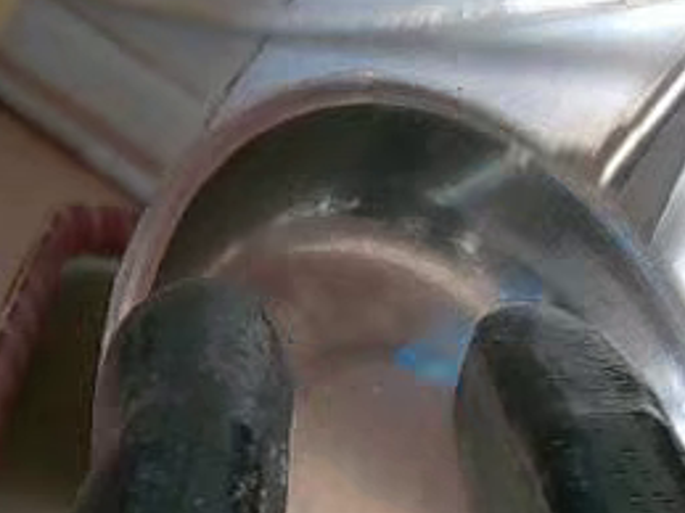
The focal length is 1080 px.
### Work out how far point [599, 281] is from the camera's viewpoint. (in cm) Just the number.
25.7

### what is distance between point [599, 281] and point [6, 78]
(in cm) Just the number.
27.7

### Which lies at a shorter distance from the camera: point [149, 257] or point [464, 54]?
point [149, 257]

